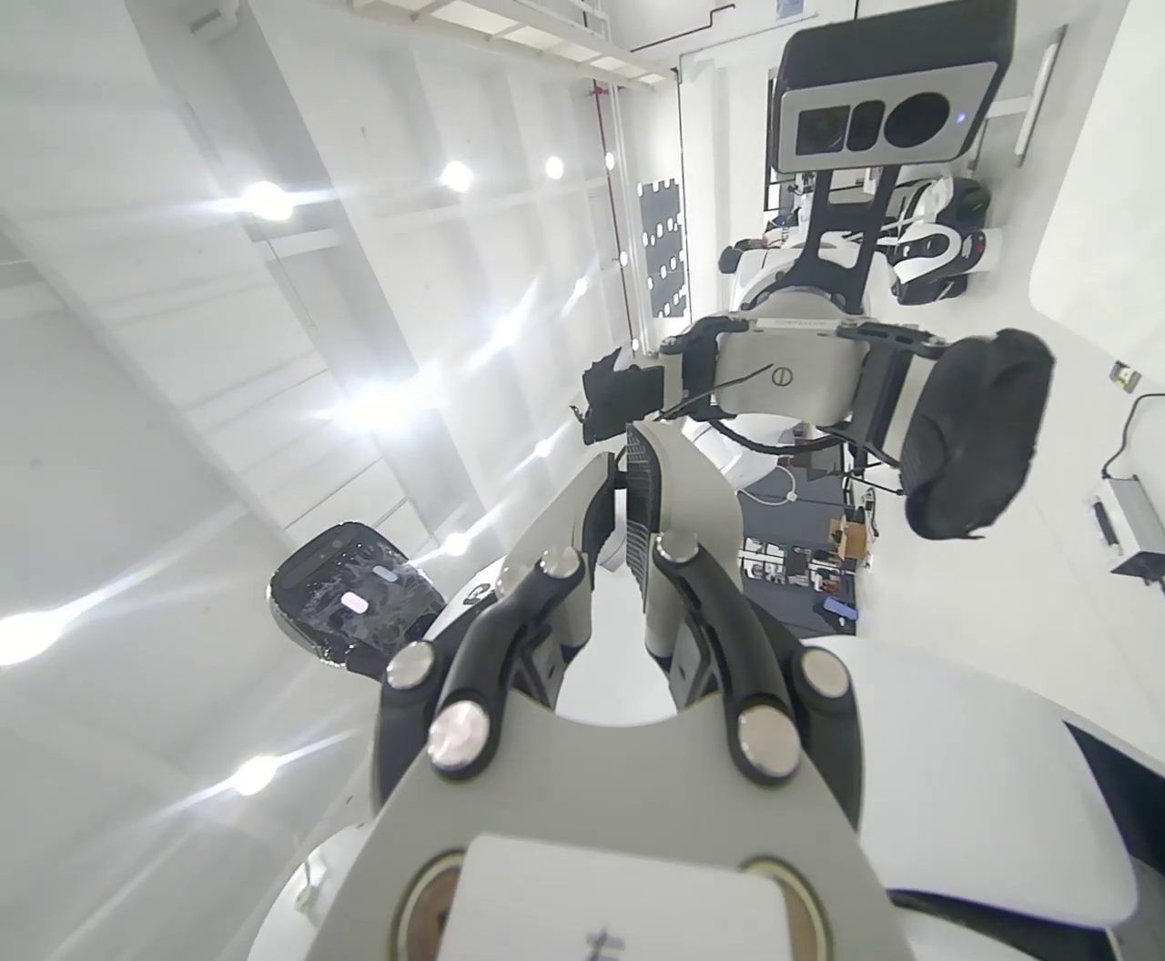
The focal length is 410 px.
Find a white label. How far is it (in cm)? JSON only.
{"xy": [528, 899], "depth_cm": 4.4}
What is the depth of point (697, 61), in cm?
572.3
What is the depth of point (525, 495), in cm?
575.6
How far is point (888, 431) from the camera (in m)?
0.154
